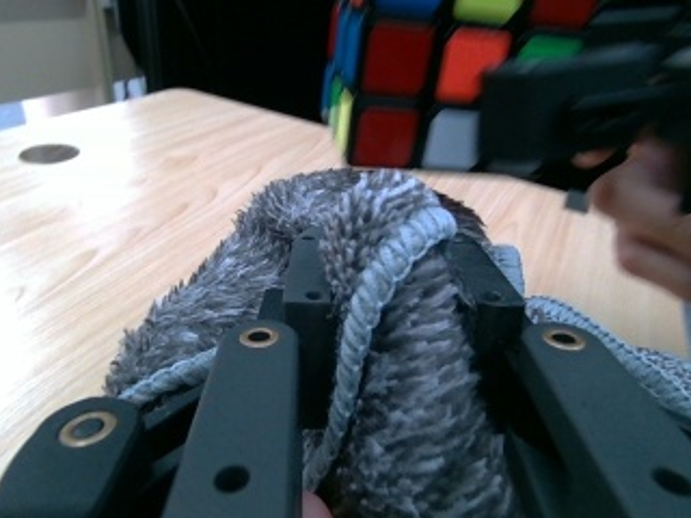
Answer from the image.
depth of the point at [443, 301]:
3.2in
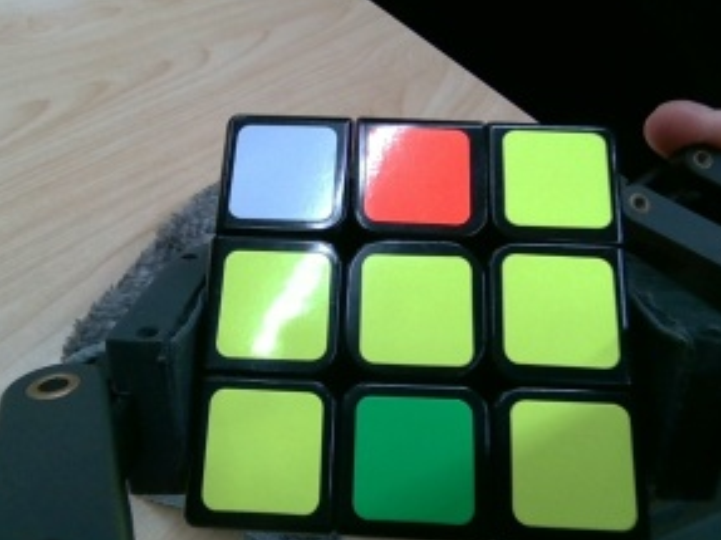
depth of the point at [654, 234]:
5.0in
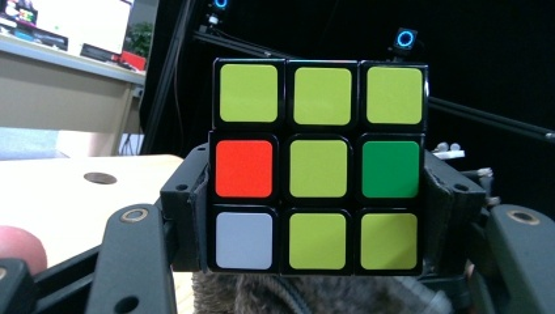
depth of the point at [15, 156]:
54.8in
